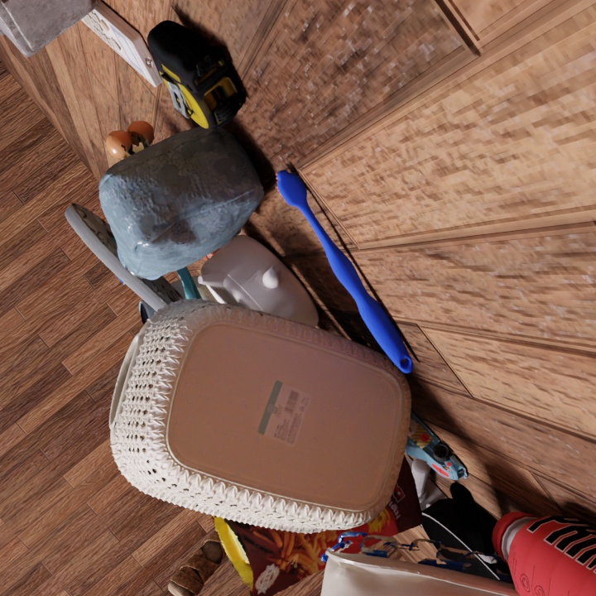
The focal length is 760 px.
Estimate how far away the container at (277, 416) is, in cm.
63.8
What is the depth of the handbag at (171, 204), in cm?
60.1
